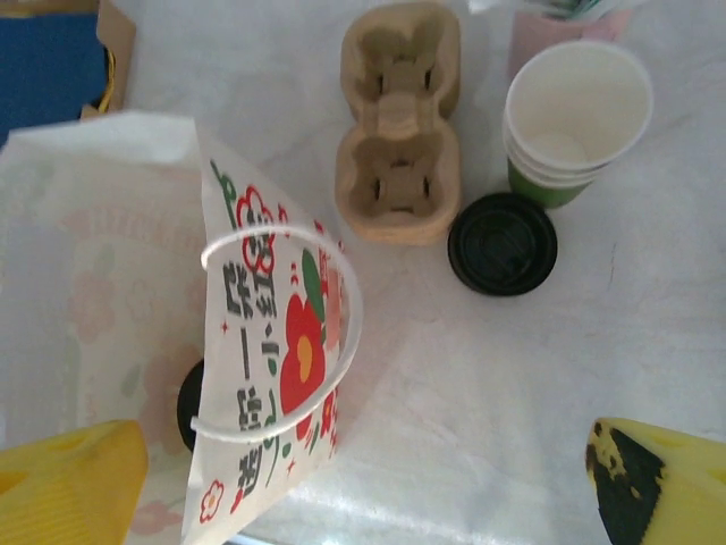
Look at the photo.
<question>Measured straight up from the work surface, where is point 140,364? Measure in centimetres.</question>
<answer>14.2</answer>
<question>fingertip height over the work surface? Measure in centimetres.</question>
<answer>34.0</answer>
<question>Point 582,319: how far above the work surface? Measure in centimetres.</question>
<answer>0.0</answer>
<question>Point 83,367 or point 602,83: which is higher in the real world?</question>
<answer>point 83,367</answer>
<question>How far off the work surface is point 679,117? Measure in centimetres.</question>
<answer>0.0</answer>
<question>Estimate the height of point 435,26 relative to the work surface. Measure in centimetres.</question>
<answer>7.3</answer>
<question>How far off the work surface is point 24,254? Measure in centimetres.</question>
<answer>24.3</answer>
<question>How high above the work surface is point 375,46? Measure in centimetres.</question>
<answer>6.2</answer>
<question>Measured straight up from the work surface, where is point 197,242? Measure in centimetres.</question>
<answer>8.7</answer>
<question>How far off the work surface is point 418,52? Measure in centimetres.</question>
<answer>4.5</answer>
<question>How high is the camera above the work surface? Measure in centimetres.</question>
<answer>43.4</answer>
